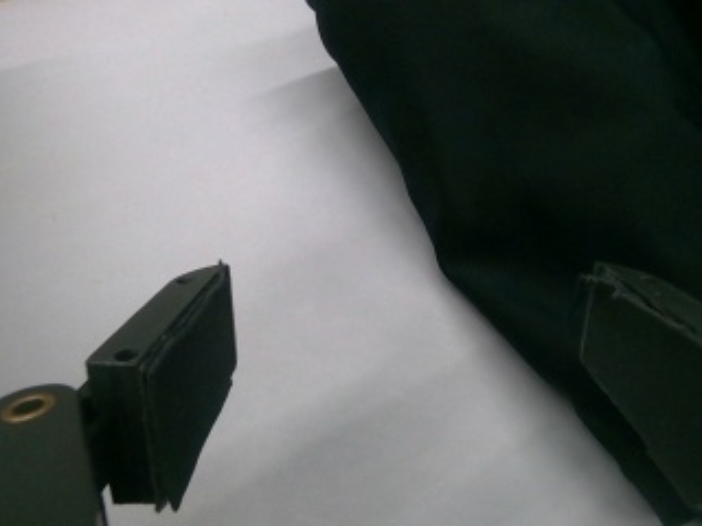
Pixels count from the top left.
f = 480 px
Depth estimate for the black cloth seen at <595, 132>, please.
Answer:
The depth is 5.4 inches.
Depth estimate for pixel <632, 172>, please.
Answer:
Somewhere near 5.1 inches.
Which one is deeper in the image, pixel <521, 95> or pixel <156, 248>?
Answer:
That would be pixel <156, 248>.
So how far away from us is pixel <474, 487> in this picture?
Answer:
Approximately 4.7 inches.
